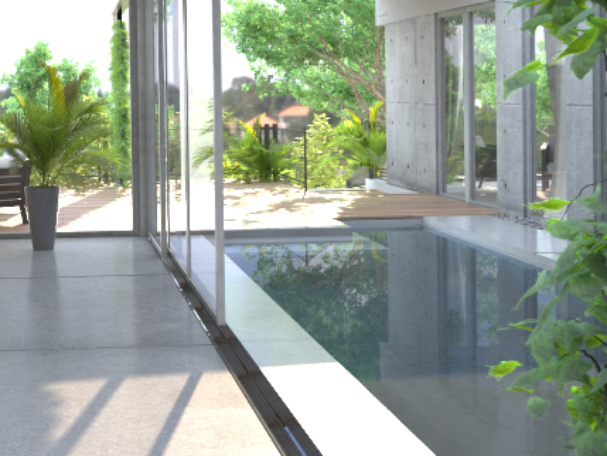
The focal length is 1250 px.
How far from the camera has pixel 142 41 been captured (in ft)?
41.5

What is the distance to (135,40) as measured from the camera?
12664 mm

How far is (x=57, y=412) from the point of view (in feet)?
18.9

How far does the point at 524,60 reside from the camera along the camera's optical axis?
46.5 ft

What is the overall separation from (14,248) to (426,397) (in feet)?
21.0

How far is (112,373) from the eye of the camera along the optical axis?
658 cm

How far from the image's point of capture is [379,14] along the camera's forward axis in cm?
2006

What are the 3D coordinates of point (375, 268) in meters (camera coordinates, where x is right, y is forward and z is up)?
(0.60, 10.96, -0.34)

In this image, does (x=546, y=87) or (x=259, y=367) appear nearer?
(x=259, y=367)

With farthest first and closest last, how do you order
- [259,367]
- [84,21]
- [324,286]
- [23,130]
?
[84,21] > [23,130] > [324,286] > [259,367]

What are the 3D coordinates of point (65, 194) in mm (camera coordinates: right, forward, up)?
(-2431, 12727, 332)

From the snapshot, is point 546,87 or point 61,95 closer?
point 61,95

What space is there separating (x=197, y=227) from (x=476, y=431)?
11.9 feet

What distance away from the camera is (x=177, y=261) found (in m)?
10.5

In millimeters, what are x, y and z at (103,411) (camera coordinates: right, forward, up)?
(-918, 5797, -844)

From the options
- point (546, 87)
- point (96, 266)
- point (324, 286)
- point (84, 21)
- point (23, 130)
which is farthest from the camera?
point (546, 87)

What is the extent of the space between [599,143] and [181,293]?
5073 millimetres

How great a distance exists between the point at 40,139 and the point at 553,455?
7.34 m

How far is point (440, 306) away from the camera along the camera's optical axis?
905 centimetres

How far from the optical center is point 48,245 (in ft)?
38.4

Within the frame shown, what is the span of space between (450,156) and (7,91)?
674 cm

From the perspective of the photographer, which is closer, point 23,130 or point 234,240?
point 23,130

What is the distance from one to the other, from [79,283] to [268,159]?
11.1m
